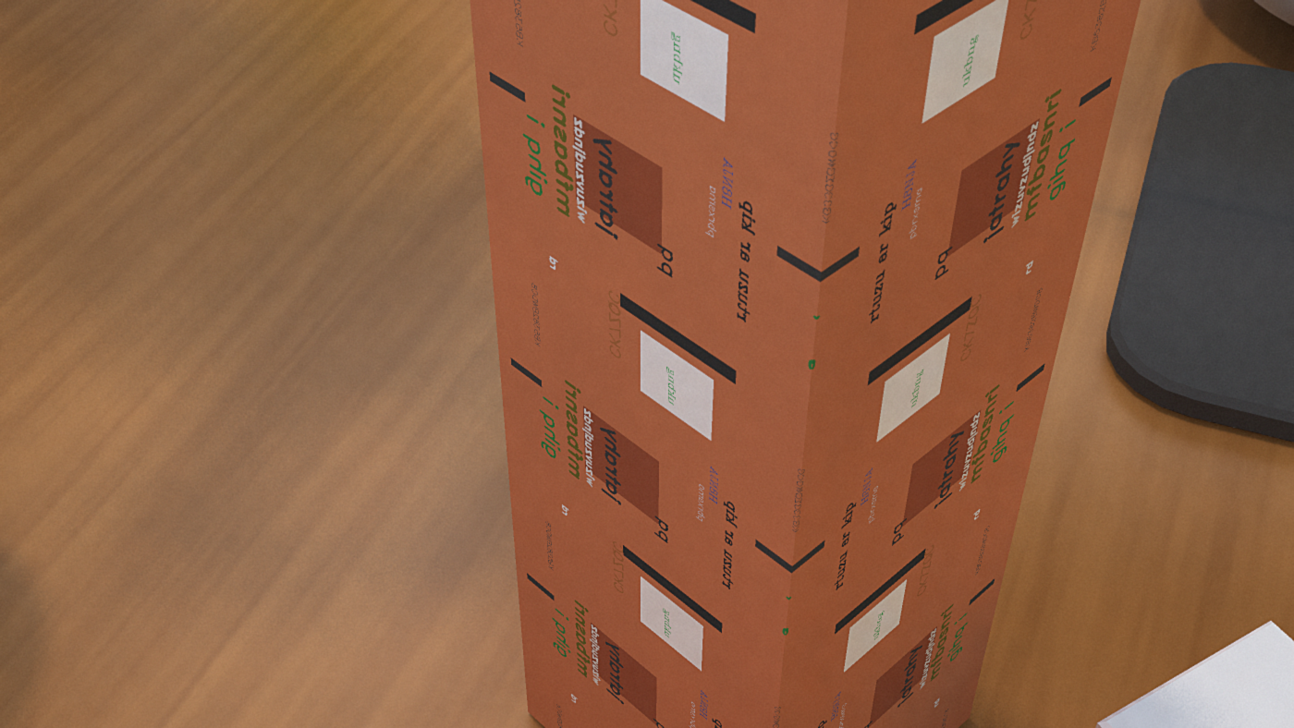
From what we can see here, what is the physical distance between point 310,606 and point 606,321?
15.9cm

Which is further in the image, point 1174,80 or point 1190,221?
point 1174,80

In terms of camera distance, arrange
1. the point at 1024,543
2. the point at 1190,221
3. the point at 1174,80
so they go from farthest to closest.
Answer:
the point at 1174,80, the point at 1190,221, the point at 1024,543

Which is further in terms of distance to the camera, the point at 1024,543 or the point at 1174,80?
the point at 1174,80

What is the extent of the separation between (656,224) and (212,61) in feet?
1.198

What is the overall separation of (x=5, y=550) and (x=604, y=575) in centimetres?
17.6

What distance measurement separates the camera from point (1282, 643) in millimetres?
310

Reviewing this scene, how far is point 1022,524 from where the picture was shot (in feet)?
1.291

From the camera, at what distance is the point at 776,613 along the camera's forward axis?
0.830 feet

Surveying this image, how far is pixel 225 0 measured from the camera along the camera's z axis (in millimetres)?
577

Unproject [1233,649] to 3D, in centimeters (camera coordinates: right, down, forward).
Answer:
(11.3, 5.5, 30.9)

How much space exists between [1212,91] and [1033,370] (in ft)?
0.930

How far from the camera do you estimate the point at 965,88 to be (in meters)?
0.207

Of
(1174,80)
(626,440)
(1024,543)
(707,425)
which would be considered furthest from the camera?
(1174,80)

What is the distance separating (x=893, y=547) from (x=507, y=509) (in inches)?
5.87

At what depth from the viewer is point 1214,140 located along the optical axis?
0.497 metres

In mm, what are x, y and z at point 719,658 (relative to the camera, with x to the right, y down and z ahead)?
(12, 50, 274)

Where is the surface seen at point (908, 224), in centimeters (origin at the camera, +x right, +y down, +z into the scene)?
(3.5, -1.9, 21.4)

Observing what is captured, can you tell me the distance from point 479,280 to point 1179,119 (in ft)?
0.745

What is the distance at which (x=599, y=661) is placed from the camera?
31.1 cm

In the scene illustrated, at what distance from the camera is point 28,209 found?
0.486 metres

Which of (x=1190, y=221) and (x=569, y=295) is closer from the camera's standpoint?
(x=569, y=295)

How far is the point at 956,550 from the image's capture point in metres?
0.291
